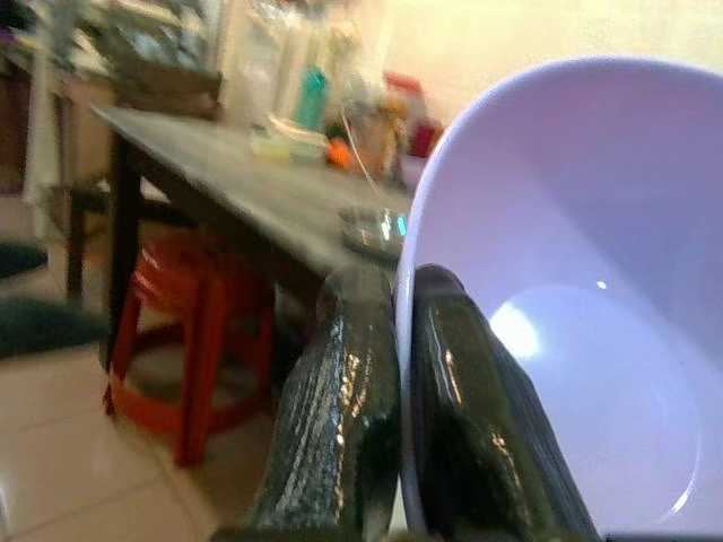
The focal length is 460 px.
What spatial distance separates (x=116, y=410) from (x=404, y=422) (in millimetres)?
1353

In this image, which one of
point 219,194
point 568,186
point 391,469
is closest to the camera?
point 391,469

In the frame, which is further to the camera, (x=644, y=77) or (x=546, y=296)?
(x=546, y=296)

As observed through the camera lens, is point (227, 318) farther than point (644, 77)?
Yes

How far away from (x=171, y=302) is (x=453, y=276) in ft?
3.249

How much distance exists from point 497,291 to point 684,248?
0.196ft

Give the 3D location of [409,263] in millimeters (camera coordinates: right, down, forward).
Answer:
(9, 0, 82)

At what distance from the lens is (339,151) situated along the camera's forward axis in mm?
1137

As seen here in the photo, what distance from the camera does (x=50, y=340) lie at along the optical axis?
17.9 cm

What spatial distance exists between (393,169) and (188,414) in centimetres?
77.0

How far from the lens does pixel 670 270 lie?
140mm

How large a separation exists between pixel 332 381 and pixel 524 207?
89 millimetres

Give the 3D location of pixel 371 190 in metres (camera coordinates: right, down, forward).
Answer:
(0.021, -0.156, 0.996)

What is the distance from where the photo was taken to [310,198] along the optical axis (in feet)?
2.585

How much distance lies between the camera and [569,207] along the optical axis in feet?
0.440

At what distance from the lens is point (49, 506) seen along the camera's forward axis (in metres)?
0.923

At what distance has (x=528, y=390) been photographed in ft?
0.211

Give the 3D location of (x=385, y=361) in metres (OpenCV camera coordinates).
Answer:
(0.003, 0.014, 0.064)

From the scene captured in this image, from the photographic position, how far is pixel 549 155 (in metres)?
0.121

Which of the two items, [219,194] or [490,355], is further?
[219,194]

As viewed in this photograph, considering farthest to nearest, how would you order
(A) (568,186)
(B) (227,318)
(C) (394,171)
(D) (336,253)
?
(C) (394,171) > (B) (227,318) > (D) (336,253) > (A) (568,186)

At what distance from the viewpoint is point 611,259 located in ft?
0.462

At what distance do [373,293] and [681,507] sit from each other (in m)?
0.114
